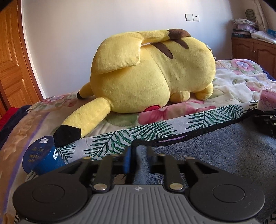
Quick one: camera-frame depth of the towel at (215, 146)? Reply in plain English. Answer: The towel at (215, 146) sits about 17.1 centimetres away.
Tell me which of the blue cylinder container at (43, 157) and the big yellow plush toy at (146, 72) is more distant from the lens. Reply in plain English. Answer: It would be the big yellow plush toy.
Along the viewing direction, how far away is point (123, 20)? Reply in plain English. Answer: Around 98.6 centimetres.
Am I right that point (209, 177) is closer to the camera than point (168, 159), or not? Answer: Yes
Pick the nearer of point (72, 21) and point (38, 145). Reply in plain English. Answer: I'd say point (38, 145).
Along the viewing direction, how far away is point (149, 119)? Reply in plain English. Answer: It's 30.6 centimetres away.
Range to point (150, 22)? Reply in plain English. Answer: The depth is 102.2 centimetres.
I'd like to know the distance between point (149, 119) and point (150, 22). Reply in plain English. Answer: It comes to 121.2 centimetres.
